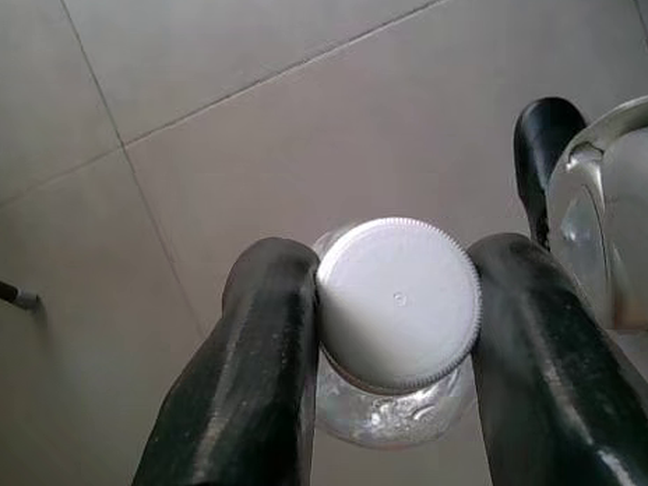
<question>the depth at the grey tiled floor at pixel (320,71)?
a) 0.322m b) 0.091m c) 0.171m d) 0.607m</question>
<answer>d</answer>
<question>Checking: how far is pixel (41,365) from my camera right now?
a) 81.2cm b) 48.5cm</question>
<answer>a</answer>
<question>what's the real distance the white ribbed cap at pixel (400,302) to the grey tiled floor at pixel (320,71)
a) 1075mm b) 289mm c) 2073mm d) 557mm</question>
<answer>d</answer>
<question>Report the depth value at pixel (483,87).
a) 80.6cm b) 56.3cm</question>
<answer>b</answer>
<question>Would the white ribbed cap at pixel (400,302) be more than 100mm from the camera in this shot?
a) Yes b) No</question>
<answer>b</answer>
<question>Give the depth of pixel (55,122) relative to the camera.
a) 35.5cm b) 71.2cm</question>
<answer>b</answer>
